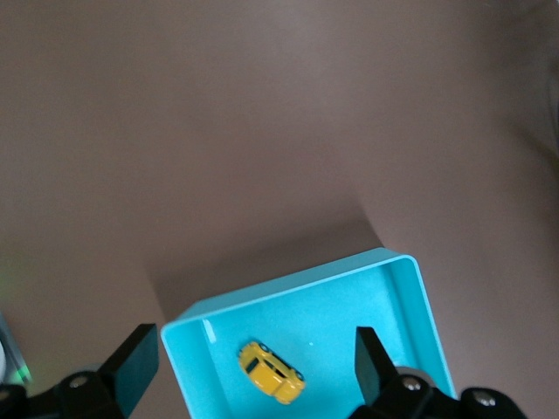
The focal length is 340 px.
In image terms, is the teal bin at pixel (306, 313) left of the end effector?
No
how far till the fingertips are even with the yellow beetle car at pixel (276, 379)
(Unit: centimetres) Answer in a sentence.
Looking down the gripper's axis, the fingertips are behind the yellow beetle car at pixel (276, 379) by 29.1 centimetres.
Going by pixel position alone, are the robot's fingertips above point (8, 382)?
Yes.
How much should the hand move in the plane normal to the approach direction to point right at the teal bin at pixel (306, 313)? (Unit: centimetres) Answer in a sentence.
To line the gripper up with the teal bin at pixel (306, 313) in its own frame, it should move 5.0 centimetres to the right and 13.2 centimetres down.
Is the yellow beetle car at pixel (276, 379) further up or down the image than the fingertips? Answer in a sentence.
In the image, the yellow beetle car at pixel (276, 379) appears further down.
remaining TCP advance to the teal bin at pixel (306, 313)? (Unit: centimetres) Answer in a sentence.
In the pointing direction, the distance still to close between the jaws and the teal bin at pixel (306, 313) is 32.5 centimetres.
